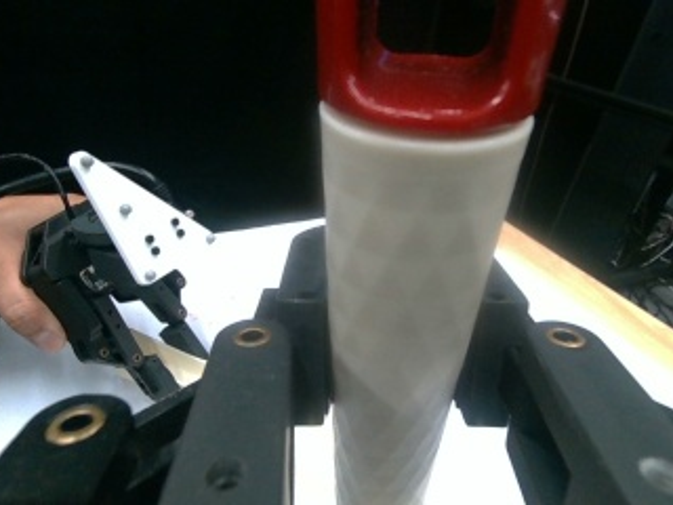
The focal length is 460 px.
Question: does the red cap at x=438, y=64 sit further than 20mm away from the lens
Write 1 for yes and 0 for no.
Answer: 1

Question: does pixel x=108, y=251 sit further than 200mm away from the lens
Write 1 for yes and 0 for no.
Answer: 1

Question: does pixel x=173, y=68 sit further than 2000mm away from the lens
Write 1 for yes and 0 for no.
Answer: 0

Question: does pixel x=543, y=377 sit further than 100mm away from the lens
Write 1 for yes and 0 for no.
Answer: 0

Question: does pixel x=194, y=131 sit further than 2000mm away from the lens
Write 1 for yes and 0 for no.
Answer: 0

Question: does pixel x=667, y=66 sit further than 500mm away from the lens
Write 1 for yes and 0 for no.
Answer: 1

